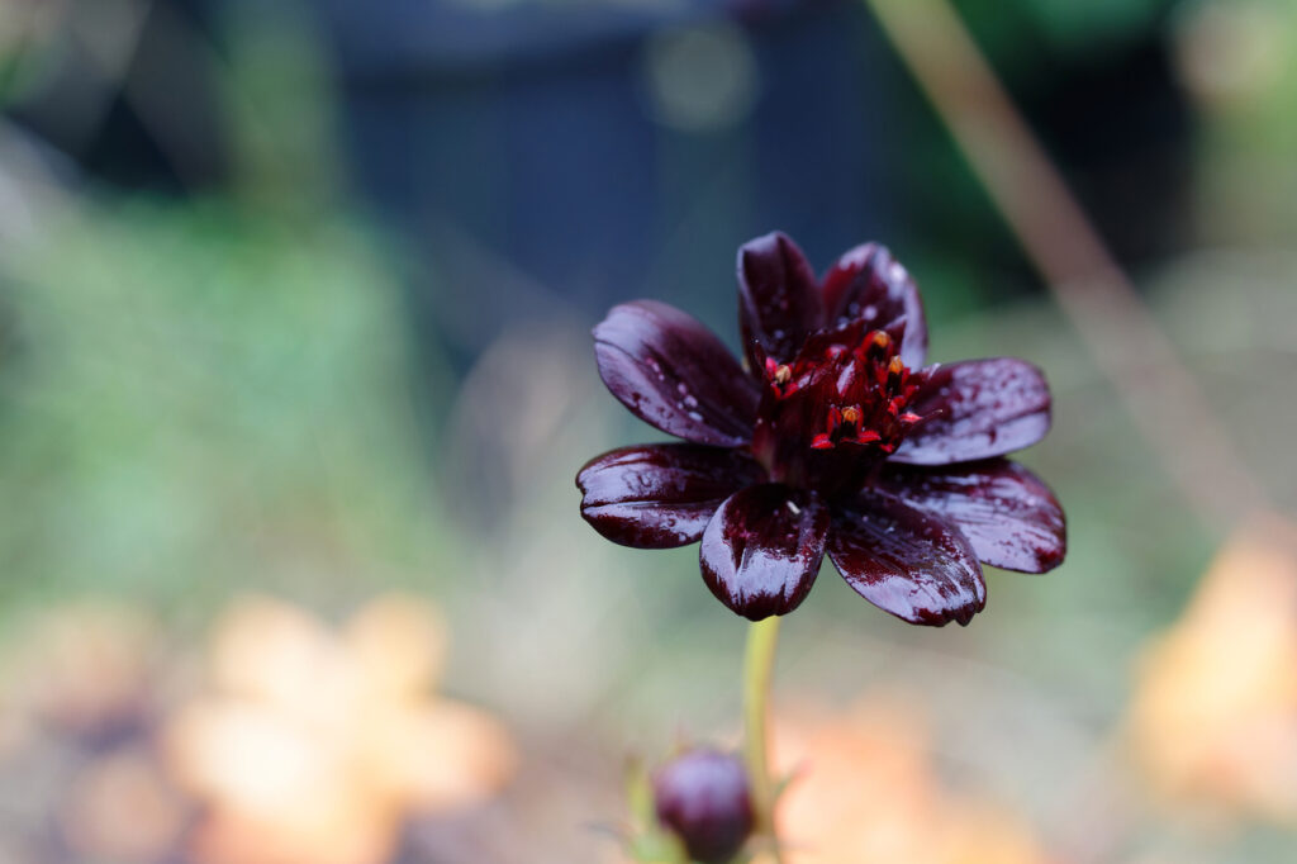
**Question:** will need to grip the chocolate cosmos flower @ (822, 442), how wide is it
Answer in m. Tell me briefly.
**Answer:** Measured across, the chocolate cosmos flower @ (822, 442) comes to 0.040 meters.

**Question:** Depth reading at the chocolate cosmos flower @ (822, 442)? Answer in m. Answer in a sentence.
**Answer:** In this image, the depth of the chocolate cosmos flower @ (822, 442) is roughly 0.152 meters.

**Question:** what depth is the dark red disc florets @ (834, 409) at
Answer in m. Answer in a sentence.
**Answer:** The distance between the camera and the dark red disc florets @ (834, 409) comes out to 0.152 meters.

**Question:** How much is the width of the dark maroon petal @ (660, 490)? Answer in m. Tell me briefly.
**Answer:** The dark maroon petal @ (660, 490) is approximately 0.009 meters in width.

